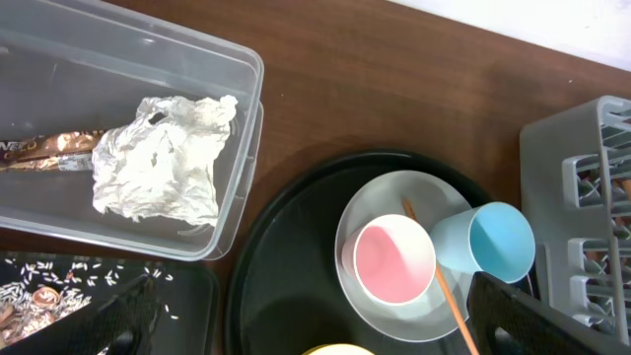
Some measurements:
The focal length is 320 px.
Homework: in the wrist camera image, how far above or below the gripper axis is the plate at 419,321? 22.9 cm down.
How far in front of the end effector tip, along its axis, is the gold-brown wrapper? ~20.5 cm.
Distance between end-effector fingertips and the blue cup at 483,240? ~31.1 cm.
Teleop check — nudging the hand 40 cm forward, would it still be short of the pink cup at 388,256? No.
gripper to the pink cup at 388,256: go left or go right? Right.
